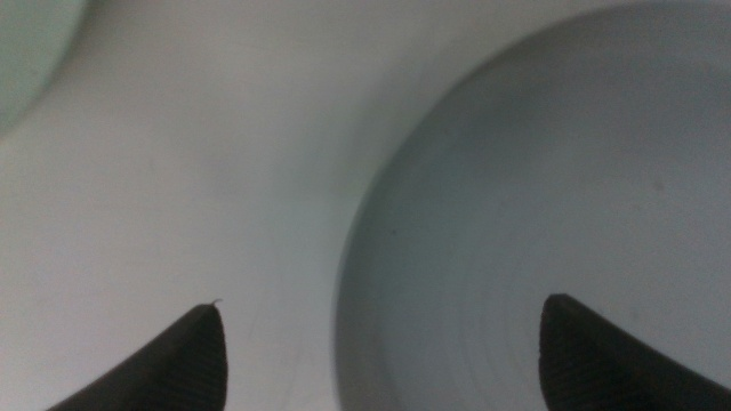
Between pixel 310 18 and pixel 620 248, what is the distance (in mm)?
126

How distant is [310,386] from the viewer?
0.580 ft

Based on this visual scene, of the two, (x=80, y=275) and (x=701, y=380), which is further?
(x=80, y=275)

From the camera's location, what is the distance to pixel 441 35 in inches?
6.00

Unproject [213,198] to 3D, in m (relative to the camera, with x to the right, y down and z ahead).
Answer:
(-0.047, -0.002, 0.161)

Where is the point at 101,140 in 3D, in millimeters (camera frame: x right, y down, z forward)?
(-79, -19, 155)

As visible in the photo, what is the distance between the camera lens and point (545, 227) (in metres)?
0.174

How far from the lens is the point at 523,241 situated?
0.570 ft

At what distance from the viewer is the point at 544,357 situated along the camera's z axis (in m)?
0.116

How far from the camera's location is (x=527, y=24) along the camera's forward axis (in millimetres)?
159

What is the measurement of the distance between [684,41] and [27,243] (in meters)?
0.213

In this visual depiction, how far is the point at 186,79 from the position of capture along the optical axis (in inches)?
5.88

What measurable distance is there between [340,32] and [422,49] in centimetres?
2.4

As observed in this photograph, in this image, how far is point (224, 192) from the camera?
0.528ft

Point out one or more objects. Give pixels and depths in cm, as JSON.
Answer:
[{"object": "mint green bowl", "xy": [32, 46], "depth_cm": 14.7}]

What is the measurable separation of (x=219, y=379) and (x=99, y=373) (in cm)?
7.7

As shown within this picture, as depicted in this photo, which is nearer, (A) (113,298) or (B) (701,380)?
(B) (701,380)
